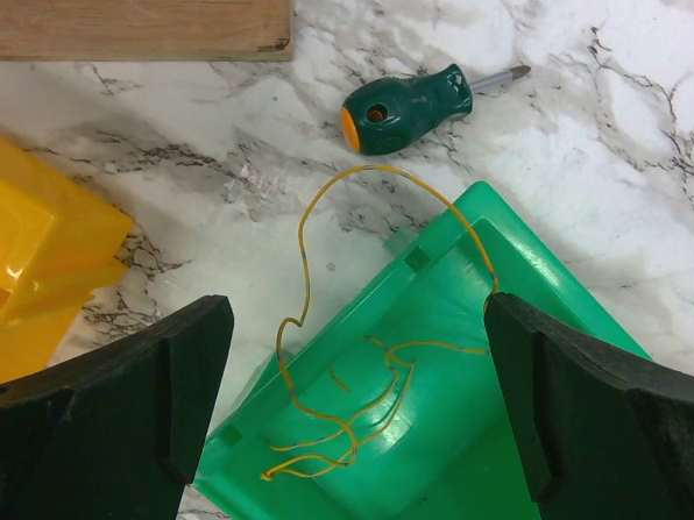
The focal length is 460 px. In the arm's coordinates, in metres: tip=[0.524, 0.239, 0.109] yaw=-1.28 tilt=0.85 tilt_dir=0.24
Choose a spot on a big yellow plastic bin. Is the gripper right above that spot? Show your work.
Big yellow plastic bin: pixel (63, 235)
Where the gripper would land: (356, 300)
Error right in the picture ~ -0.107 m
Error up in the picture ~ 0.024 m
Picture right, in the arm's axes = (cos(yaw), sin(yaw)) = (cos(-1.28), sin(-1.28)) = (0.287, -0.958)
Picture up, in the arm's axes = (-sin(yaw), cos(yaw)) = (0.958, 0.287)
Move = error right * picture right + error up * picture up = -0.107 * (0.287, -0.958) + 0.024 * (0.958, 0.287) = (-0.008, 0.109) m
Target = tip + move = (0.524, 0.239) + (-0.008, 0.109) = (0.516, 0.348) m
Length of the move = sqrt((-0.008)**2 + 0.109**2) = 0.109 m
Lined up (within 0.02 m)? 0.109 >= 0.02, so no
